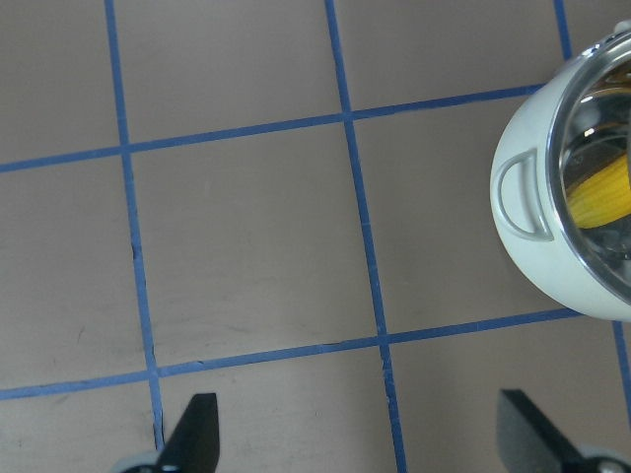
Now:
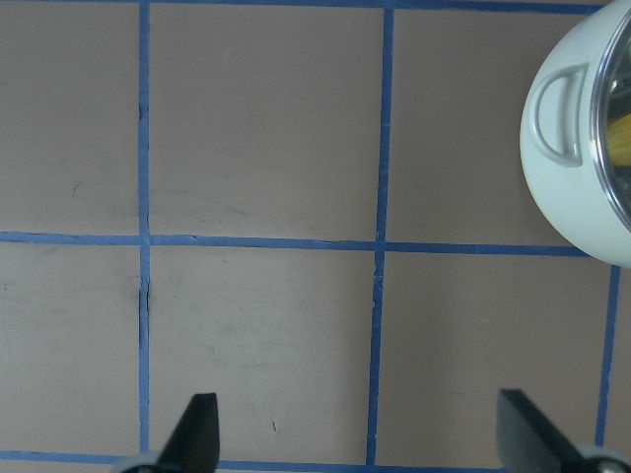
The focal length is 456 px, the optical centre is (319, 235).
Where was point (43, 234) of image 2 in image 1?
[54, 384]
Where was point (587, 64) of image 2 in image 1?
[535, 149]
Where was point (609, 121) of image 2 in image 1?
[569, 190]
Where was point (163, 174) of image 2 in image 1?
[163, 306]
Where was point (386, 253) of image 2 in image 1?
[391, 346]
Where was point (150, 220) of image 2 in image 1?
[156, 353]
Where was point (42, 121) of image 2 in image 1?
[43, 276]
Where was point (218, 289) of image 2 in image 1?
[231, 410]
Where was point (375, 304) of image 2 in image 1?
[389, 399]
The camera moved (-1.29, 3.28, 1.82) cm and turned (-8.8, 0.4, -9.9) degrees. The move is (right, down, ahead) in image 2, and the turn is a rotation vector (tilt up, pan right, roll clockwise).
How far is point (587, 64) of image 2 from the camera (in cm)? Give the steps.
In image 1: (535, 149)
Lens distortion: small
With the camera's turn undone = (535, 149) rotated by (8.8, -0.4, 9.9) degrees = (557, 115)
Shift in y = 115 - 64 = 51 px
Pixels from centre = 115 - 235 = -120 px
Depth = (focal length * move down - pixels from centre * move ahead) / shift = (456 * 3.28 - (-120) * 1.82) / 51 = (1495.68 - (-218.4)) / 51 = 1714.08 / 51 = 33.6 cm
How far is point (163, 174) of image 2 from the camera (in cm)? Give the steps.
In image 1: (163, 306)
Lens distortion: small
With the camera's turn undone = (163, 306) rotated by (8.8, -0.4, 9.9) degrees = (157, 208)
Shift in y = 208 - 174 = 34 px
Pixels from centre = 208 - 235 = -27 px
Depth = (focal length * move down - pixels from centre * move ahead) / shift = (456 * 3.28 - (-27) * 1.82) / 34 = (1495.68 - (-49.14)) / 34 = 1544.82 / 34 = 45.4 cm
